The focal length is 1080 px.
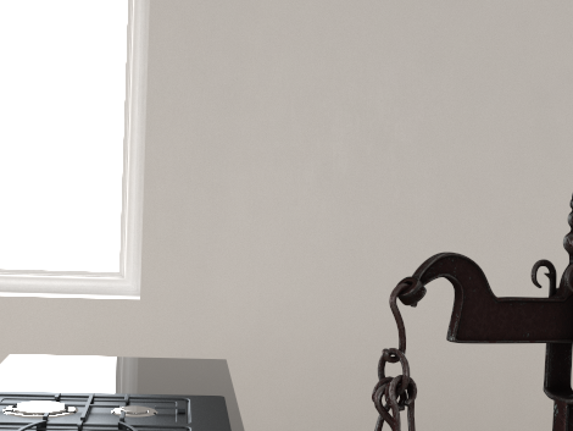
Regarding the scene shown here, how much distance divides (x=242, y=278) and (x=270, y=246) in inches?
7.7

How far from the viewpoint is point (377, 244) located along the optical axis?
492 centimetres

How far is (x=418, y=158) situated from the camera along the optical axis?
16.1ft

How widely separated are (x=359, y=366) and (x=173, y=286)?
3.01 feet

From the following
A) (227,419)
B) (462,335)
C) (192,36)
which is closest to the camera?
(462,335)

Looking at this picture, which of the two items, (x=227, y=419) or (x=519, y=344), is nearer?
(x=227, y=419)

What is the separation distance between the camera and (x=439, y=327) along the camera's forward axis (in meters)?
4.95

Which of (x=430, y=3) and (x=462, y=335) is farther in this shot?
(x=430, y=3)

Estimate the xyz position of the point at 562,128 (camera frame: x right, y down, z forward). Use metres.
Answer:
(1.26, -0.40, 4.98)

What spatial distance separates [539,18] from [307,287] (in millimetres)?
1617

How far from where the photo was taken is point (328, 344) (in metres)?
4.91

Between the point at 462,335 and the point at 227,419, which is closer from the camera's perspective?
the point at 462,335

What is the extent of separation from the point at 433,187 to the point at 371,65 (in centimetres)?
62

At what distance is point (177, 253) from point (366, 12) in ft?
4.53

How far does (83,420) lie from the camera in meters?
2.07

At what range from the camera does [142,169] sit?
16.3 ft

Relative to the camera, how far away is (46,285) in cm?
494

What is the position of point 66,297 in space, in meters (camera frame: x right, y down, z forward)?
(-0.98, 0.37, 4.79)

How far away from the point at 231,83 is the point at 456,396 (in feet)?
5.75

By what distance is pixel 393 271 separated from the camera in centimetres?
492

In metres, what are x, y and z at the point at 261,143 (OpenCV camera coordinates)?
(-0.11, -0.32, 4.85)

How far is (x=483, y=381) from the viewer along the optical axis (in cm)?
498

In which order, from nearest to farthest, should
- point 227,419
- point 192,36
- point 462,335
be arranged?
point 462,335 → point 227,419 → point 192,36
